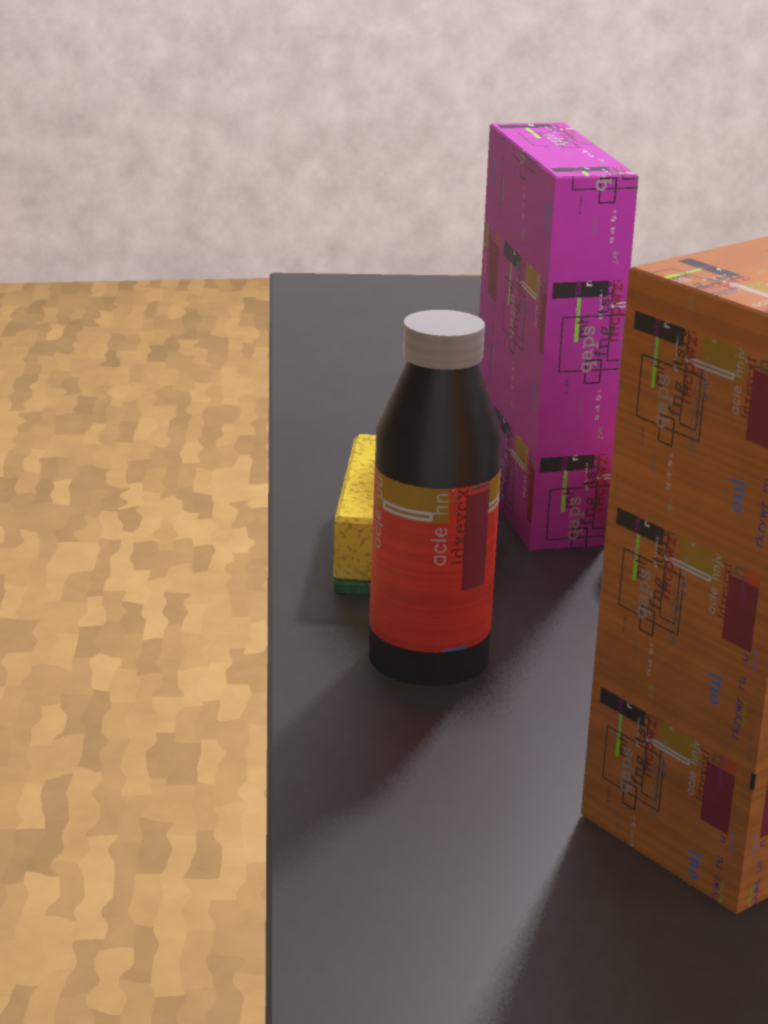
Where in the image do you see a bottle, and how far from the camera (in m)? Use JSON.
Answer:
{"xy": [435, 507], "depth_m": 0.702}

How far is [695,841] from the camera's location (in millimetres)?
611

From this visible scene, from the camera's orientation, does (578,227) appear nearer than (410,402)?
No

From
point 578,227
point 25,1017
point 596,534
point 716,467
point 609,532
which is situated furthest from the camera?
point 25,1017

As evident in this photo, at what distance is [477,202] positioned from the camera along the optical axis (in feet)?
11.68

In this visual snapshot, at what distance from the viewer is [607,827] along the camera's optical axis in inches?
25.35

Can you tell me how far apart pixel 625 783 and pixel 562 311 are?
0.25 m

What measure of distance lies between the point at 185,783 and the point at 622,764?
136.3cm

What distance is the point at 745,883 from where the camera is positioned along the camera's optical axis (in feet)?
1.97

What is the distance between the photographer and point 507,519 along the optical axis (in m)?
0.88

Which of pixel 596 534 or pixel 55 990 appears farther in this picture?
pixel 55 990

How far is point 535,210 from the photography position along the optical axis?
2.647 ft

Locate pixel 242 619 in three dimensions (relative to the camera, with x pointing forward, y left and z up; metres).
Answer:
(2.285, 0.172, -0.131)

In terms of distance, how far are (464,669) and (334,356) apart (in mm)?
379

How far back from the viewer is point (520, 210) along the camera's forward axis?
0.83 metres

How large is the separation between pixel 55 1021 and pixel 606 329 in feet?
3.33

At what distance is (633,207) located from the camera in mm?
791

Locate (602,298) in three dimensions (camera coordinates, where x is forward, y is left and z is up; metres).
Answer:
(0.805, -0.093, 0.091)
